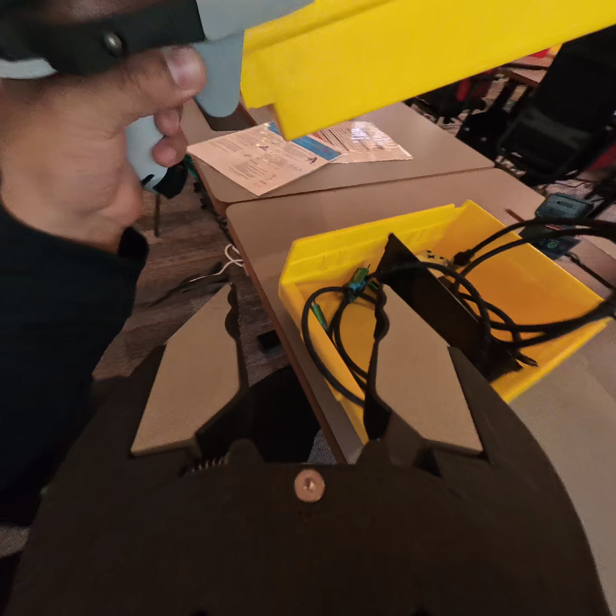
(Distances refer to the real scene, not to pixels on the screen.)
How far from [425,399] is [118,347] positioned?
1245 mm

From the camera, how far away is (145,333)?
3.538 feet

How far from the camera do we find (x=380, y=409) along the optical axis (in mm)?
70

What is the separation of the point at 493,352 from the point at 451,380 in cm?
22.0

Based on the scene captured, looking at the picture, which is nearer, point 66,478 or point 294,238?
point 66,478

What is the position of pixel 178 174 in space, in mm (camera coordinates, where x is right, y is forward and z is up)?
(-99, 197, 102)

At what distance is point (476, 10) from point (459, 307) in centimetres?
21.9

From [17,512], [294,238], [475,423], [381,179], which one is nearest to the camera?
[475,423]

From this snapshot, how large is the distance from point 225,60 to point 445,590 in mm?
204

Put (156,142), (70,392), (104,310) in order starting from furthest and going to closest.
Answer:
(70,392), (104,310), (156,142)

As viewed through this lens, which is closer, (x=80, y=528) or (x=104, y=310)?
(x=80, y=528)

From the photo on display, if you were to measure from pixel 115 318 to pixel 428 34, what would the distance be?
0.942 ft

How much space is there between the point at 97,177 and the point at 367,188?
0.498m

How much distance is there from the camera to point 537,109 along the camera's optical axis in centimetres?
165.8

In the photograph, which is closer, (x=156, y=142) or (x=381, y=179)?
(x=156, y=142)

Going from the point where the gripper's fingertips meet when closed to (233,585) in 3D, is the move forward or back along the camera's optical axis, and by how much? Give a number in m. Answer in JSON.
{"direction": "back", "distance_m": 0.114}

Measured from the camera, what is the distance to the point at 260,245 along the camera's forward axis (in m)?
0.396

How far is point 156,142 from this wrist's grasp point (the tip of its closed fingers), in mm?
135

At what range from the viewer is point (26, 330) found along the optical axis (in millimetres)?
166

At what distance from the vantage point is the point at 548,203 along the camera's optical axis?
474 mm

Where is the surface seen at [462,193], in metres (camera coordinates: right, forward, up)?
(0.353, 0.592, 0.263)

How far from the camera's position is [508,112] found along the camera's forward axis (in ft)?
7.192

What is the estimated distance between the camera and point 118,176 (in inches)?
6.01

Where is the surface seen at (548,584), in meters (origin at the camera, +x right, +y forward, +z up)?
(0.038, 0.041, -0.044)

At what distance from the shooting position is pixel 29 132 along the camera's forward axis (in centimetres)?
12.3

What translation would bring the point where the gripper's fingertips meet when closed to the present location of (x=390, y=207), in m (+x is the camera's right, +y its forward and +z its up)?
(0.164, 0.359, 0.186)

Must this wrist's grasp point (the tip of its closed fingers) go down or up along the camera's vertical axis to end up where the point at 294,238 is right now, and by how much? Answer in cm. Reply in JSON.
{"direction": "up", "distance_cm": 9.8}
